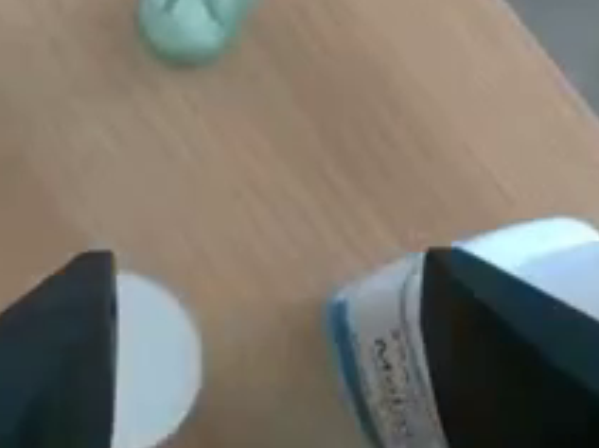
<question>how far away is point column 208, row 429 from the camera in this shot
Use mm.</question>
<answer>~199 mm.</answer>
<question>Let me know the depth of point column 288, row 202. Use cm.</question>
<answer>~20.7 cm.</answer>
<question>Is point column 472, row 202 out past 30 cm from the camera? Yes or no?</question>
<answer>No.</answer>
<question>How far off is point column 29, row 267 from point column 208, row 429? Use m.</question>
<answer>~0.051 m.</answer>
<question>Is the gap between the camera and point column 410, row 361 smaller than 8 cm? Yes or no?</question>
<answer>No.</answer>
